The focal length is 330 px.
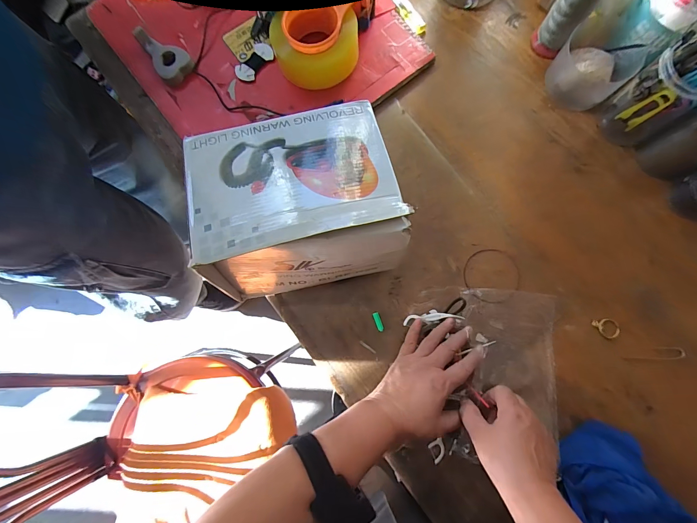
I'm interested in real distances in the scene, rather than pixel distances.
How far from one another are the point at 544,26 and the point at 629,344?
45.3 cm

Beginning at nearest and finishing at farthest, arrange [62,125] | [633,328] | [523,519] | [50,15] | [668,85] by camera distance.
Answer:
[523,519] → [668,85] → [633,328] → [62,125] → [50,15]

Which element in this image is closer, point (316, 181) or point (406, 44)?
point (316, 181)

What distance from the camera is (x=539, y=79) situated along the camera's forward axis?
0.496 meters

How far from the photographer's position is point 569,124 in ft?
1.587

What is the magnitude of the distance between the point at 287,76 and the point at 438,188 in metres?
0.276

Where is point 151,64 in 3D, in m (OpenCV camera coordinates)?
(-0.302, -0.302, 0.507)

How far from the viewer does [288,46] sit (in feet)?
1.510

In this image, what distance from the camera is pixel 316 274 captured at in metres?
0.374

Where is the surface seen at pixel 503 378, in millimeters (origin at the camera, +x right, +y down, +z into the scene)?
(190, 144, 405)

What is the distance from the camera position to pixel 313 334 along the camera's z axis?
437mm

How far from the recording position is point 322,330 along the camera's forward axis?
1.438 feet

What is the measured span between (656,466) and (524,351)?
0.646 ft

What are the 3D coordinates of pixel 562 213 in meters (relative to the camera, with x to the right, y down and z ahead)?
(0.297, -0.067, 0.458)

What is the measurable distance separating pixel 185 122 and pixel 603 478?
693mm

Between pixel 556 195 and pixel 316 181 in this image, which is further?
pixel 556 195

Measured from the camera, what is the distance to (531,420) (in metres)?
0.334

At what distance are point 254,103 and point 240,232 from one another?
0.291m

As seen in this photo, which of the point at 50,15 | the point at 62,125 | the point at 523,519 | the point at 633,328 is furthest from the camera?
the point at 50,15

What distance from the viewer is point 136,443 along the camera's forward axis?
69.4 cm

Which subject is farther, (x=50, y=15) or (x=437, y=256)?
(x=50, y=15)

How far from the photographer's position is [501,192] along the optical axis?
1.527 ft

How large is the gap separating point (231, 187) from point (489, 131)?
0.378 metres
